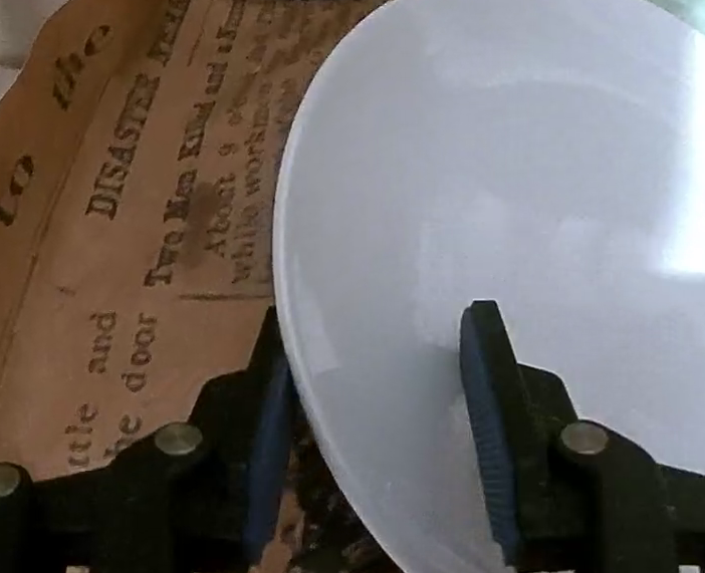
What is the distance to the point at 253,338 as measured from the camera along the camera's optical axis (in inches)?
6.00

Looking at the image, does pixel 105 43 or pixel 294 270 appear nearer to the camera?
pixel 294 270

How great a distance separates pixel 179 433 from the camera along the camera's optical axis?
8.5 centimetres

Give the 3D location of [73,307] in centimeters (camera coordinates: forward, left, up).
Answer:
(15.1, 7.3, -0.8)

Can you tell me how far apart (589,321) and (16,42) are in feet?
0.623

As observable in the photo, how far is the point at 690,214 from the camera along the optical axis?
17.0cm

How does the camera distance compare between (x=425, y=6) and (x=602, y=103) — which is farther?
(x=602, y=103)

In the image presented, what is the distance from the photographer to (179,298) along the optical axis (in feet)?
0.512

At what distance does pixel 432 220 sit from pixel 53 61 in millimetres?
120

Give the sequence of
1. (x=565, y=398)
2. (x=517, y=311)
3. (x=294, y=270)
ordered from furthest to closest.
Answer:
(x=517, y=311) → (x=294, y=270) → (x=565, y=398)

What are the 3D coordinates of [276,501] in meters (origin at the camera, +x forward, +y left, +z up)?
(0.090, 0.012, -0.033)

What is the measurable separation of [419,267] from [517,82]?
67 millimetres

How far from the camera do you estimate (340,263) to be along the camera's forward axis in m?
0.128

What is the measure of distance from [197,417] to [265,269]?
0.075m

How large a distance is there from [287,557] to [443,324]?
6.3 cm

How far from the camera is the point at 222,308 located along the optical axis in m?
0.156

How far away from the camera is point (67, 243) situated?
16.1 cm

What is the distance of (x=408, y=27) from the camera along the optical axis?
0.494 ft

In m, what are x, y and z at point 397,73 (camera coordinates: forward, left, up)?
(0.149, -0.011, 0.054)

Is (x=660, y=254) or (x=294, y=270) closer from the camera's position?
(x=294, y=270)

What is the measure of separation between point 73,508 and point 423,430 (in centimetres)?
7.0

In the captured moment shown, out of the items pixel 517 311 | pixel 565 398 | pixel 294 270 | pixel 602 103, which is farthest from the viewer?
pixel 602 103

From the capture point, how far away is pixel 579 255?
0.523 ft
